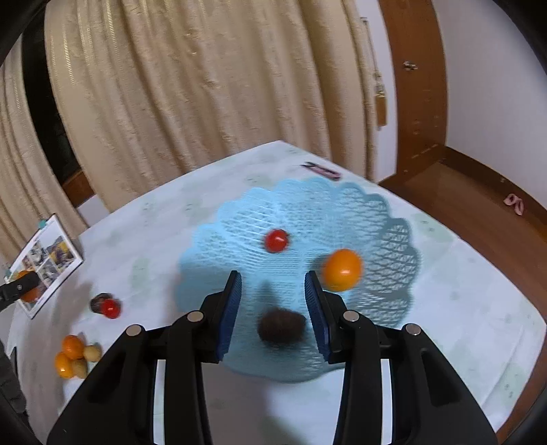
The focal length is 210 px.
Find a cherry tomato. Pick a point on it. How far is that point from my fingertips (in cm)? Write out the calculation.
Where the fingertips would meet: pixel (272, 281), depth ~ 12.9 cm
Cherry tomato: pixel (276, 240), depth ~ 23.1 cm
Forward = object depth - fingertip depth = 23.1 - 12.9 = 10.2 cm
Right of the fingertips ~ 0.5 cm
Down from the fingertips ~ -1.8 cm
Distance = sqrt(forward**2 + right**2 + down**2) = sqrt(10.2**2 + 0.5**2 + (-1.8)**2) = 10.4 cm
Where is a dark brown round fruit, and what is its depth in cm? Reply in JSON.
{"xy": [282, 326], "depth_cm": 14.8}
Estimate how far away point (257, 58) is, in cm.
57.5
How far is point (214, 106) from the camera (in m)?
0.576
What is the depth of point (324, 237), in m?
0.236
